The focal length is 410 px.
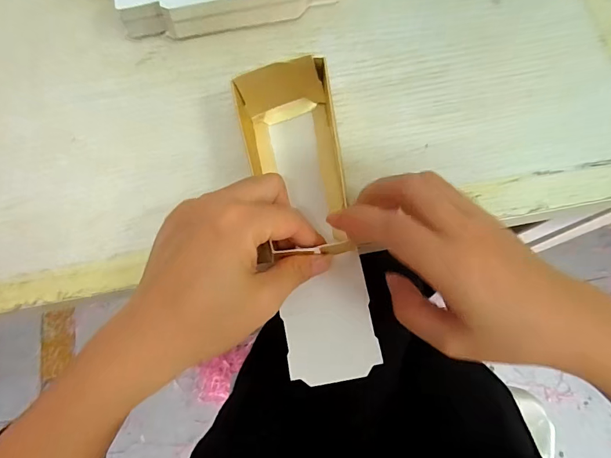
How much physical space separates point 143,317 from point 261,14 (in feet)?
0.720

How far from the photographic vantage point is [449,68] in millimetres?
285

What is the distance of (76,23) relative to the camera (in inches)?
11.85

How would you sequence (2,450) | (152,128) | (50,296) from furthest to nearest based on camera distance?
(152,128)
(50,296)
(2,450)

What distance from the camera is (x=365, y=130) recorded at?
27.2 centimetres

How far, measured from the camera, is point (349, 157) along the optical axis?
0.871 feet

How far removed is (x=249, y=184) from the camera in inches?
8.21

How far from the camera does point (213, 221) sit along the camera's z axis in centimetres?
18.7

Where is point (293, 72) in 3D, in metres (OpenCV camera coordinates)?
(-0.007, -0.096, 0.248)

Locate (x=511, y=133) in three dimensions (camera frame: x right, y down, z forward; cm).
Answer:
(14.0, -6.5, 27.4)

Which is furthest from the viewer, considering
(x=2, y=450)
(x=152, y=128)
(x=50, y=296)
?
(x=152, y=128)

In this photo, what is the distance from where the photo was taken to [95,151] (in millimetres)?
270

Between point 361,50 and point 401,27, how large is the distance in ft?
0.119

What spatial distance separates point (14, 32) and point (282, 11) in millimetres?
204

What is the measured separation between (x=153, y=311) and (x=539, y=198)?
234mm

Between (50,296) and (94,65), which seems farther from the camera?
(94,65)

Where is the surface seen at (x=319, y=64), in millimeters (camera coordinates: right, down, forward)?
(8, -100, 246)

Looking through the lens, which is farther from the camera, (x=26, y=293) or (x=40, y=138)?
(x=40, y=138)

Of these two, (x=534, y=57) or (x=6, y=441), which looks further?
(x=534, y=57)

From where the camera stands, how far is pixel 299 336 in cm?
23.4

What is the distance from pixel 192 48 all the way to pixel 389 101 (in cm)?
14.4

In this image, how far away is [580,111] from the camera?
27.6 cm

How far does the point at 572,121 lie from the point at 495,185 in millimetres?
78
